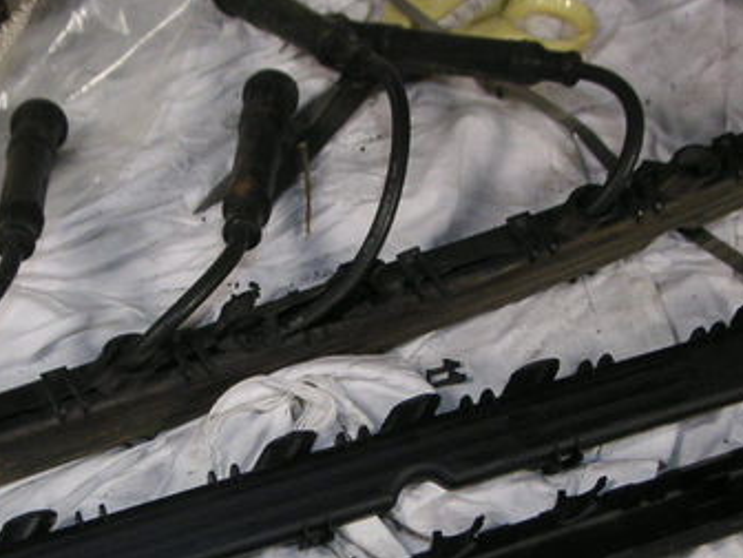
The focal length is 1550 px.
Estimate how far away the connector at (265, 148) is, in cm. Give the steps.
Opposite edges: (275, 69), (243, 248)
Physical span: about 7.1 cm
Apparent span = sqrt((275 - 243)^2 + (248 - 69)^2) = 182 px
Depth = focal length * physical span / apparent span = 1550 * 7.1 / 182 = 60.5 cm
